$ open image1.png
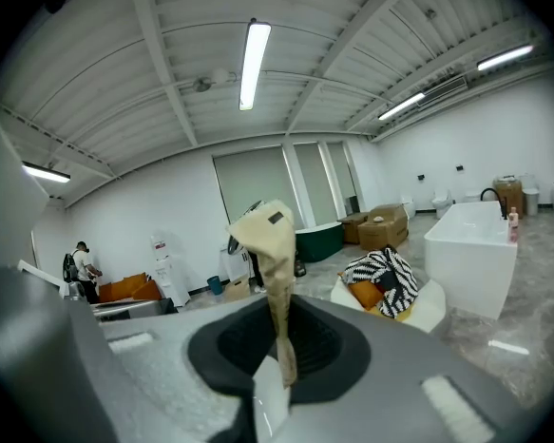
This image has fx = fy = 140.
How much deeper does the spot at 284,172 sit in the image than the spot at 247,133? My estimate is 0.57 m.
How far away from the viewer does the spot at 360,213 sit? Around 3.11 m.
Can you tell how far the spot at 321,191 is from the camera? Approximately 3.39 m.
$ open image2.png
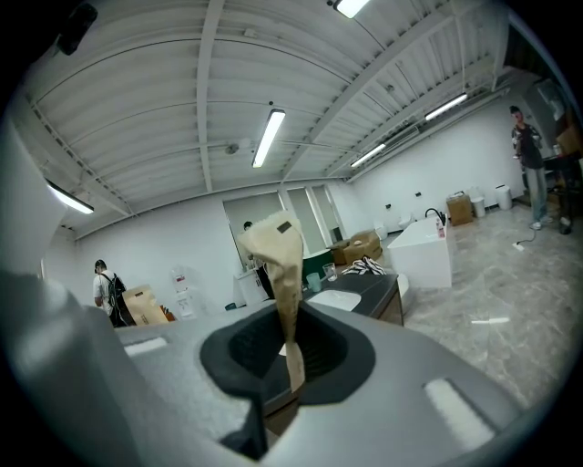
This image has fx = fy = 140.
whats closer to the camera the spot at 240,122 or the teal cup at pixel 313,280 The teal cup at pixel 313,280 sits closer.
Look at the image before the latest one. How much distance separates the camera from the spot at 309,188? Looks like 3.30 m.
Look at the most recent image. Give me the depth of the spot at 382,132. That's 2.52 m.
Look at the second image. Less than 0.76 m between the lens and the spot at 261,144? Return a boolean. False
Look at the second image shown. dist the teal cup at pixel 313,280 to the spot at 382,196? Close to 5.02 m.
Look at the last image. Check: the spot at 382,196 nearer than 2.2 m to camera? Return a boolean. False
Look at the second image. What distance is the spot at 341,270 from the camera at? That's 3.12 m.
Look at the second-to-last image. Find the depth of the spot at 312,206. The depth is 3.30 m.
